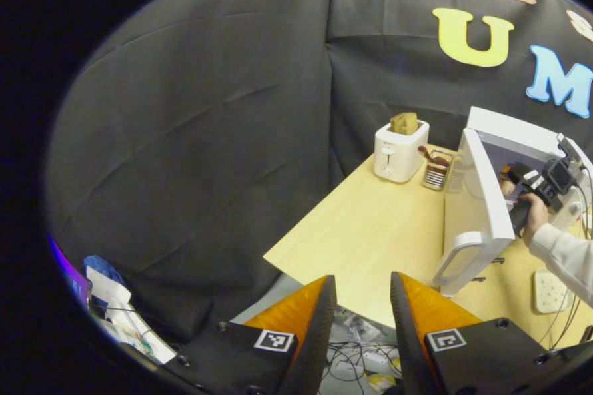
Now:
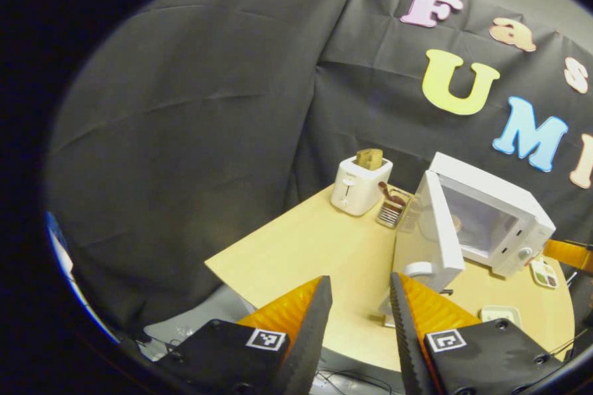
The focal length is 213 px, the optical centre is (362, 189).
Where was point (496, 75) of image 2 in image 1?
[510, 26]
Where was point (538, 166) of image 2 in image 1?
[576, 112]
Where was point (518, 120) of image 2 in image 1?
[545, 67]
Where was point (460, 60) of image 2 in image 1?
[470, 15]
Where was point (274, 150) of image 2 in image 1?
[308, 132]
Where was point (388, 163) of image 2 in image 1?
[425, 124]
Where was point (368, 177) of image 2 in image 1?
[406, 142]
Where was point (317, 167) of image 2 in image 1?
[354, 139]
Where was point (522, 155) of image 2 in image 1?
[558, 102]
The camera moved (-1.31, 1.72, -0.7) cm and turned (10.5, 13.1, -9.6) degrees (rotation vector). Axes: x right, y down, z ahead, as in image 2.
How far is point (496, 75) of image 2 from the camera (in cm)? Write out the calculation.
Match in image 1: (510, 26)
Lens distortion: too large to triangulate
Depth by eye ≈ 69.6 cm
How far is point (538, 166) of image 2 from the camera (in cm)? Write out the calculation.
Match in image 1: (576, 112)
Lens distortion: too large to triangulate
Depth by eye ≈ 80.0 cm
